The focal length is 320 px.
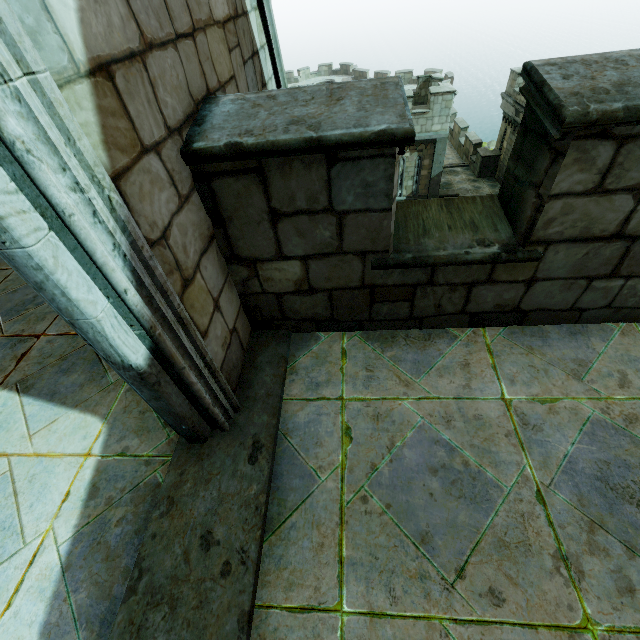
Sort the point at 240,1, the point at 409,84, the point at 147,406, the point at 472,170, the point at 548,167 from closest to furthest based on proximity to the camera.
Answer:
the point at 548,167 < the point at 147,406 < the point at 240,1 < the point at 472,170 < the point at 409,84

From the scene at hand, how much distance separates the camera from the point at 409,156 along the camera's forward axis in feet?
62.0

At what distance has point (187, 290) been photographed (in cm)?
185

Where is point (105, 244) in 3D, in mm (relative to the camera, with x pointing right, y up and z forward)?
(-834, 294, 1244)

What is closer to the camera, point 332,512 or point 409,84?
point 332,512

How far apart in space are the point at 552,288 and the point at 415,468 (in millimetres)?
1704

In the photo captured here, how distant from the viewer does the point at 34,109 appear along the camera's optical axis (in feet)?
3.08

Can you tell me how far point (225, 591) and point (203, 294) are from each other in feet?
5.41

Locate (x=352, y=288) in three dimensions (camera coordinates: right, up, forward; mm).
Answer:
(256, 248, 2521)

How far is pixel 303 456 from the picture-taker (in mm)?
2182

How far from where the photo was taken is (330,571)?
1746mm

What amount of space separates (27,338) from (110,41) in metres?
3.20

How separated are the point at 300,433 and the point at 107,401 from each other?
5.45ft

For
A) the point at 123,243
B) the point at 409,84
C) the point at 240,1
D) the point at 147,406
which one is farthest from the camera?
the point at 409,84

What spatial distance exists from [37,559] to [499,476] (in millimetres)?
2848

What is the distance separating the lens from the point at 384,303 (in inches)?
104

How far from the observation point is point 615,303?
8.27 ft

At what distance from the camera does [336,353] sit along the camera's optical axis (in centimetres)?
275

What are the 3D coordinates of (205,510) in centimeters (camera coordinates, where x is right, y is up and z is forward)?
(-70, -117, 196)

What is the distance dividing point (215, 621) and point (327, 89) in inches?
120

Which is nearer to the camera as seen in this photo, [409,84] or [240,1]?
[240,1]

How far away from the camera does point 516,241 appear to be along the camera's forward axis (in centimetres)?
225

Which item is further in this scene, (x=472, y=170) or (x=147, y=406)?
(x=472, y=170)
